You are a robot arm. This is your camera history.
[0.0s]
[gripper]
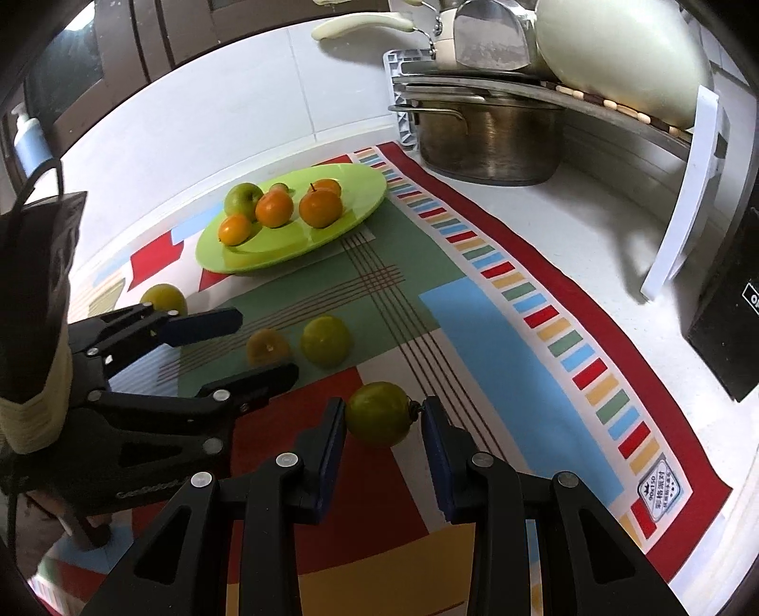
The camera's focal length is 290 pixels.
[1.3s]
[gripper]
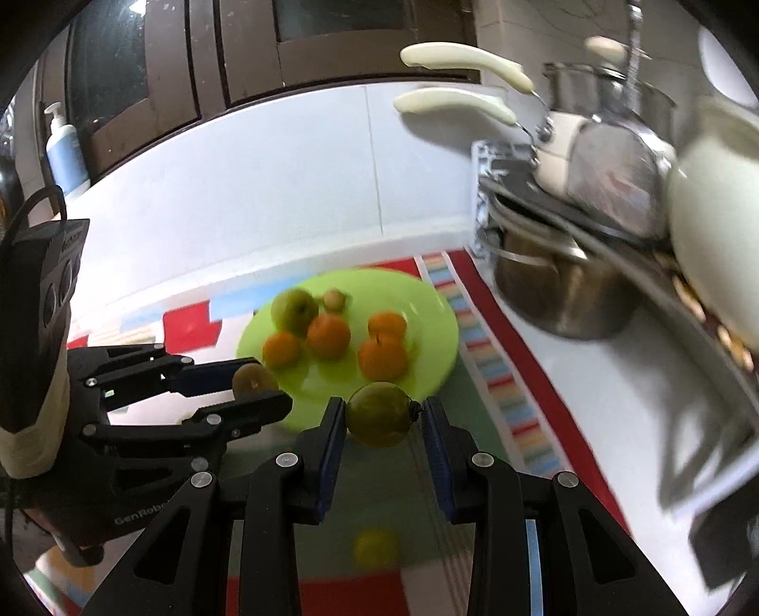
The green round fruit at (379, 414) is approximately 2.7 cm in width.
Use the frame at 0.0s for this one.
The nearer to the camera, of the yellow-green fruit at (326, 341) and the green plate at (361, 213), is the yellow-green fruit.
